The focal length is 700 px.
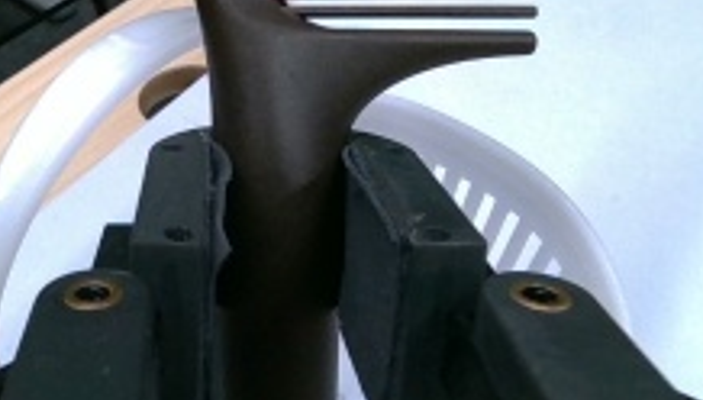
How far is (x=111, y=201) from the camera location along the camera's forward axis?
262 mm

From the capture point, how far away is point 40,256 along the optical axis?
0.802ft

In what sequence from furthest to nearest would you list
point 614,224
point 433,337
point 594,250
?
point 614,224 > point 594,250 > point 433,337

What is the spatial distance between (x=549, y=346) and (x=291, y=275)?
41mm

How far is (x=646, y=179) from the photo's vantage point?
0.300 m

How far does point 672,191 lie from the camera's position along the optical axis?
29.7cm

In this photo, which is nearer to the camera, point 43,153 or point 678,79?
point 43,153

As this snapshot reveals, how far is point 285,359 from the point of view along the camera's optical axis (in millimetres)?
103

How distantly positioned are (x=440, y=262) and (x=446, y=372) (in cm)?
1.4

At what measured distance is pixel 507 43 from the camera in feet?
0.341

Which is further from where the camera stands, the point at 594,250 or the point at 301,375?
the point at 594,250

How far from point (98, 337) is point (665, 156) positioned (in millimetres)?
288

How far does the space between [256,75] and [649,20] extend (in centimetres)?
32.4

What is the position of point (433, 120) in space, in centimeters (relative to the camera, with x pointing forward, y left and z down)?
(17.1, -1.9, -1.9)

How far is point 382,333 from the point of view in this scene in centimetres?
8.7

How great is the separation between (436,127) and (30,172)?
0.336 ft

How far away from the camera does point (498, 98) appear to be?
324 mm

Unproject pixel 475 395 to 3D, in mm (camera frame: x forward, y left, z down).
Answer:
(80, -13, 21)

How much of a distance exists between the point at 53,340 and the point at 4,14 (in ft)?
5.069

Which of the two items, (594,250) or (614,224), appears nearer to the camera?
(594,250)

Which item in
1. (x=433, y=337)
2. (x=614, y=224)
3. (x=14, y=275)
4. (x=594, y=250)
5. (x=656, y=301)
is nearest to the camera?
(x=433, y=337)

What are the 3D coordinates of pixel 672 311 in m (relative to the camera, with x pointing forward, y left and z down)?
(0.260, -0.107, 0.038)

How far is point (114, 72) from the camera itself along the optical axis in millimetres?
102
